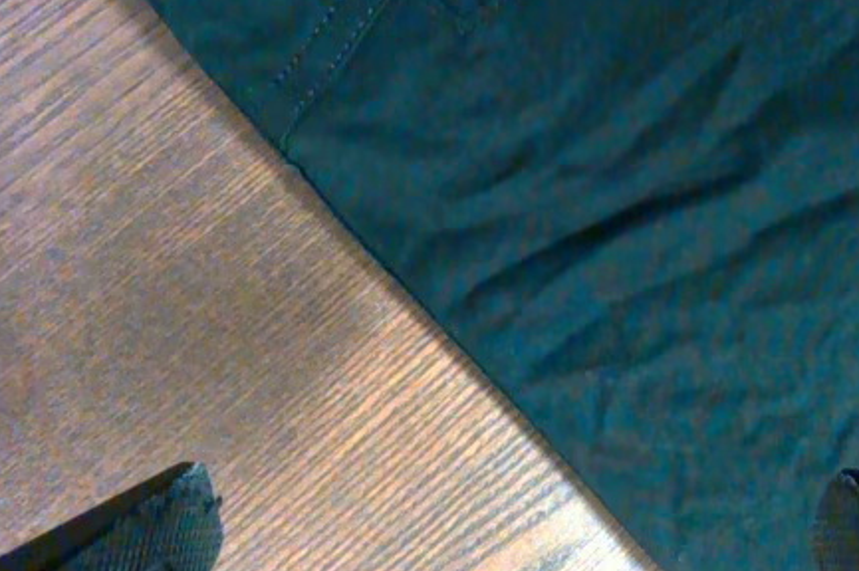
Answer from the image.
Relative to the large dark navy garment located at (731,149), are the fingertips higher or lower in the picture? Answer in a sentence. In the picture, the fingertips appear lower than the large dark navy garment located at (731,149).
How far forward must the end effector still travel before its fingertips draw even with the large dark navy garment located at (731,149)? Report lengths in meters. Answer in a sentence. Only counting the approach direction, the large dark navy garment located at (731,149) is forward of the fingertip plane by 0.131 m.
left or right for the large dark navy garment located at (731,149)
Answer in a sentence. To grasp the large dark navy garment located at (731,149), the jaws have to slide right.
